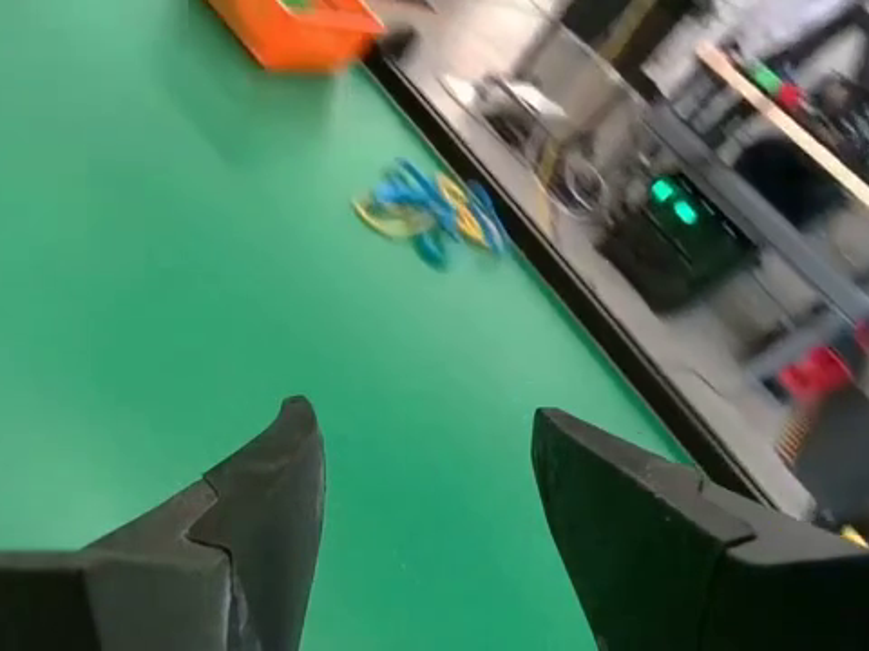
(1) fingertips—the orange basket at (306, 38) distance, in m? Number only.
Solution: 0.433
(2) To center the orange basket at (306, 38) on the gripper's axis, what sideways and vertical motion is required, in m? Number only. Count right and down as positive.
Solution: -0.073, -0.105
